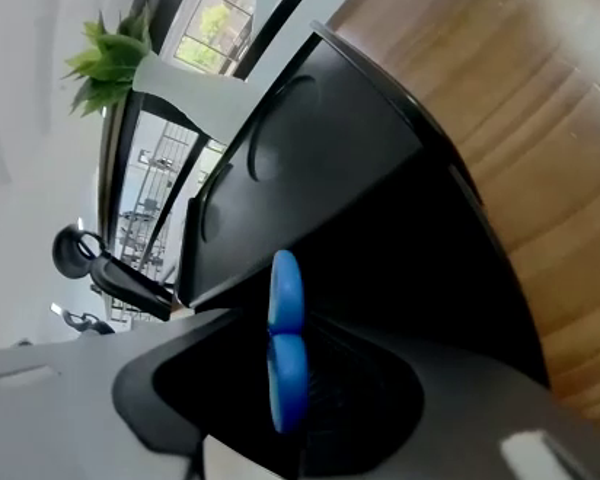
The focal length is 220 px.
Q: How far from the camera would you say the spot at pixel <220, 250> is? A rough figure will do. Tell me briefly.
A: Roughly 17 cm.
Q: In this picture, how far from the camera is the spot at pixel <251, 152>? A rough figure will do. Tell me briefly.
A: 17 cm or so.
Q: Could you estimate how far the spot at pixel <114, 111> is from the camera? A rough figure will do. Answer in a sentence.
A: The depth is 33 cm.
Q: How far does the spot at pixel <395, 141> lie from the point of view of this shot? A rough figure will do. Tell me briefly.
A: Maybe 8 cm.
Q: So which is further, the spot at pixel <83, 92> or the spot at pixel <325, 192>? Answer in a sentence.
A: The farther one is the spot at pixel <83, 92>.
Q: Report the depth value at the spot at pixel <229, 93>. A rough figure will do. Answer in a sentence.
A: The camera is 24 cm from the spot at pixel <229, 93>.
